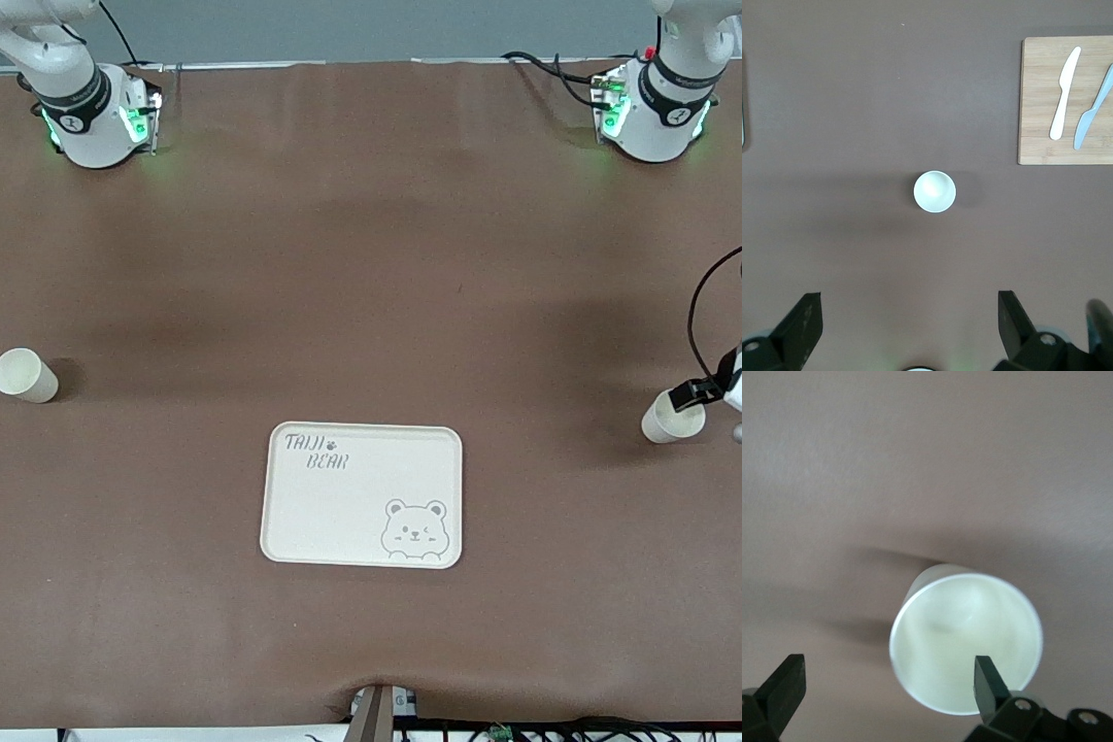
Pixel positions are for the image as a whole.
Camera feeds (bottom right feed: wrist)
* **fingers to the cup @ column 966, row 638 forward along the approach axis:** 0.053 metres
* **left or right from the fingertips to the cup @ column 966, row 638:** right
